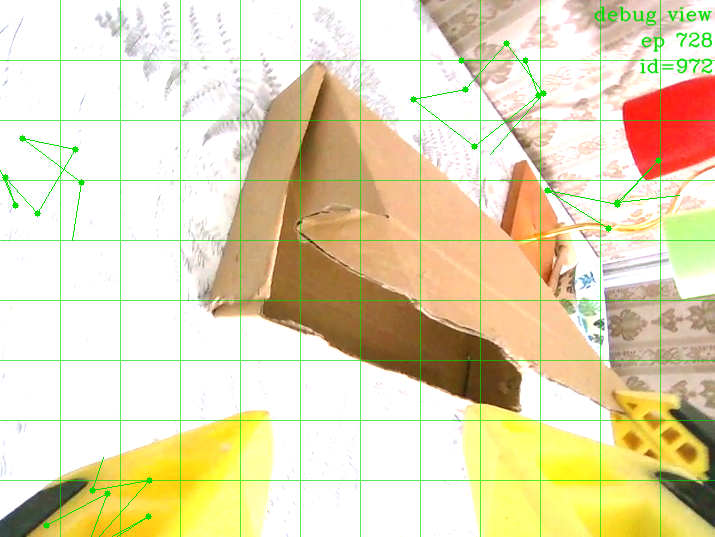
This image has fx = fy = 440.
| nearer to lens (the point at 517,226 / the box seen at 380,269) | the box seen at 380,269 |
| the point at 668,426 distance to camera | 25.9 centimetres |
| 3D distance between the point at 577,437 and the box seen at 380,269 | 9.7 centimetres |
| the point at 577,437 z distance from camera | 7.5 centimetres |
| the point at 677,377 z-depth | 76.6 centimetres |
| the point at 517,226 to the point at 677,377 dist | 48.6 centimetres |
